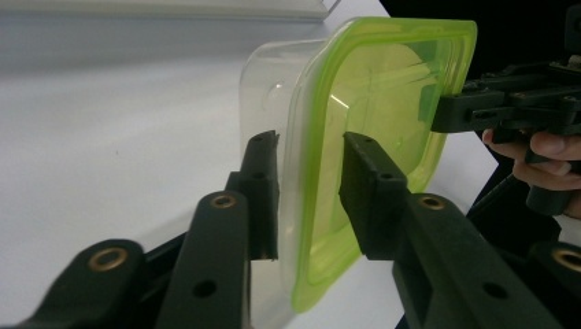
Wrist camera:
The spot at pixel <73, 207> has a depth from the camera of 0.151 meters.
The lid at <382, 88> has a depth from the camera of 0.171 meters.
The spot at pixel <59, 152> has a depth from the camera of 0.158 meters.
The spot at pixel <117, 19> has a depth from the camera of 0.213 meters.
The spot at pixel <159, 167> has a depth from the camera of 0.184 meters.
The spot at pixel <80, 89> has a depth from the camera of 0.178 meters.
